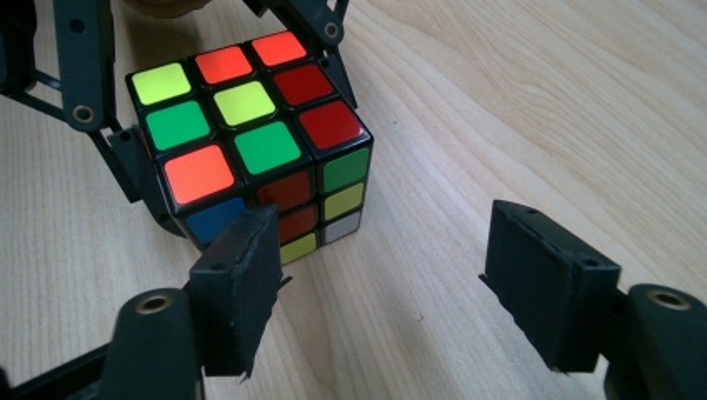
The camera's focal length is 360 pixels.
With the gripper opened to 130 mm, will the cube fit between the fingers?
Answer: yes
